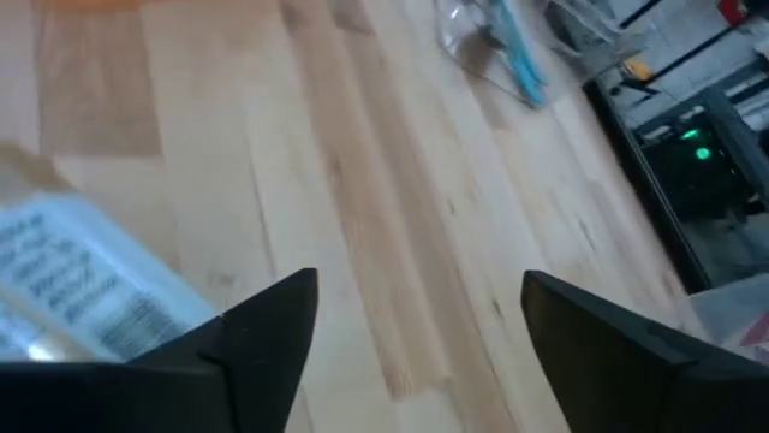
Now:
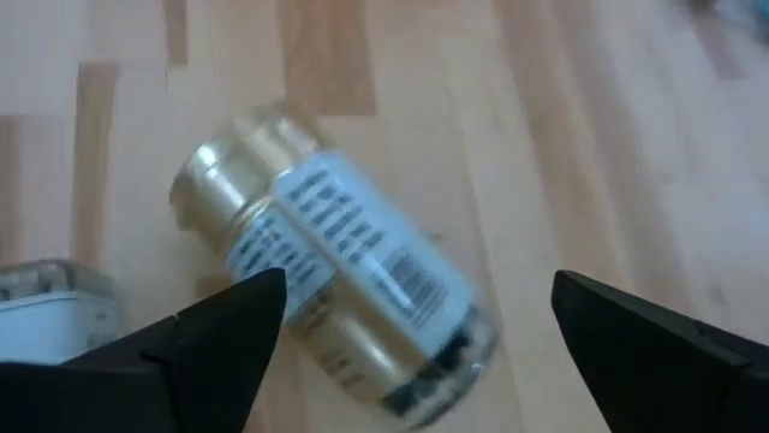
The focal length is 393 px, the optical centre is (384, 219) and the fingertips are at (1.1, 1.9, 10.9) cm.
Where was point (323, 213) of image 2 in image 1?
[31, 264]
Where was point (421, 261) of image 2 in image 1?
[162, 307]
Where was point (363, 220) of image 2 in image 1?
[88, 268]
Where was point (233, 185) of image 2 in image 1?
out of view
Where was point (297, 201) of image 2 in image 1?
out of view
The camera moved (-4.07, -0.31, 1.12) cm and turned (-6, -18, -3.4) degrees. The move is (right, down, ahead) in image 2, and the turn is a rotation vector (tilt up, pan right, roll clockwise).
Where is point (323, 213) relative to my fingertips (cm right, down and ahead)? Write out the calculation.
In image 1: (31, 264)
Lens distortion: small
Without the rotation = (31, 264) rotated by (6, 18, 3.4) degrees = (210, 204)
Parallax in x = 210 - 323 = -113 px
Pixels from centre = 210 - 384 = -174 px
Depth = (focal length * move right - pixels from centre * move ahead) / parallax = (393 * (-4.07) - (-174) * 1.12) / (-113) = (-1599.51 - (-194.88)) / (-113) = -1404.63 / (-113) = 12.4 cm
Right of the camera = (x - centre x) * depth / focal length = (323 - 384) * 12.4 / 393 = -1.9 cm
Down from the camera = (y - centre y) * depth / focal length = (213 - 219) * 12.4 / 393 = -0.2 cm
Offset = (right, down, depth) - fingertips = (-1.9, -0.2, 12.4) - (1.1, 1.9, 10.9) = (-3.0, -2.1, 1.5) cm
Is that point where the fingertips would close? no
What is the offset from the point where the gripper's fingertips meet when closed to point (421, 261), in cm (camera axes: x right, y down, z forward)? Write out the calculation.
In image 1: (162, 307)
Lens distortion: small
Without the rotation = (162, 307) rotated by (6, 18, 3.4) degrees = (303, 249)
Parallax in x = 303 - 421 = -118 px
Pixels from centre = 303 - 384 = -81 px
Depth = (focal length * move right - pixels from centre * move ahead) / parallax = (393 * (-4.07) - (-81) * 1.12) / (-118) = (-1599.51 - (-90.72)) / (-118) = -1508.79 / (-118) = 12.8 cm
Right of the camera = (x - centre x) * depth / focal length = (421 - 384) * 12.8 / 393 = 1.2 cm
Down from the camera = (y - centre y) * depth / focal length = (261 - 219) * 12.8 / 393 = 1.4 cm
Offset = (right, down, depth) - fingertips = (1.2, 1.4, 12.8) - (1.1, 1.9, 10.9) = (0.1, -0.5, 1.9) cm
Is that point where the fingertips would close? no
